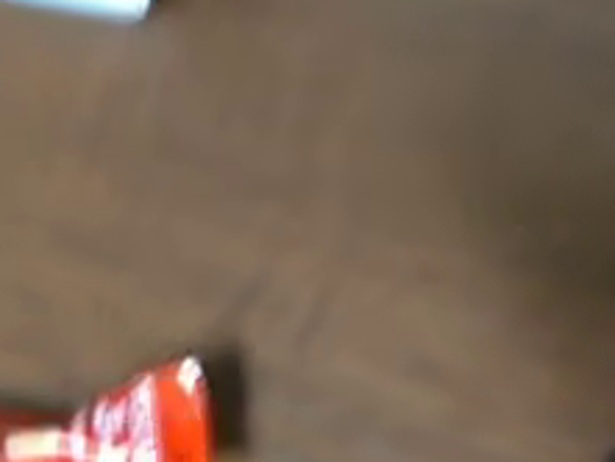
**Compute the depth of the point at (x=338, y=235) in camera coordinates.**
28.1 centimetres

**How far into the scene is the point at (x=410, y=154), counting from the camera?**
28.7 centimetres

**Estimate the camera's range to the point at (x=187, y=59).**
31.1 centimetres

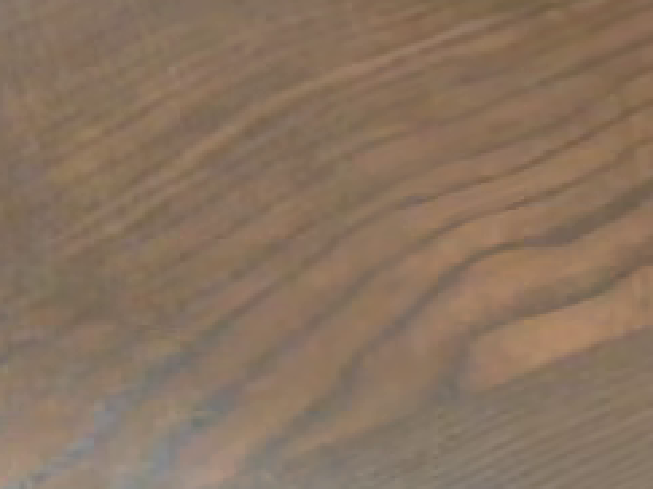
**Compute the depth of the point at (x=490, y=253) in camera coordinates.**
31.1 centimetres

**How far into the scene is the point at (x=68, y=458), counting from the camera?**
30.8 centimetres

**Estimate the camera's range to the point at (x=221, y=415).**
30.8 centimetres

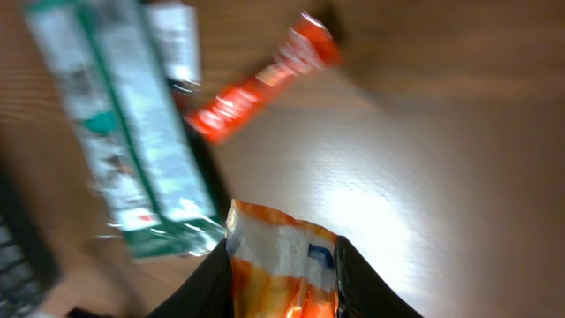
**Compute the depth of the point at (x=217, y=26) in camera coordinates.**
24.9 centimetres

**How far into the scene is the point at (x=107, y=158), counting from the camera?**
31.2 centimetres

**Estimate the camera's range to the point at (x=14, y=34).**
35.9 centimetres

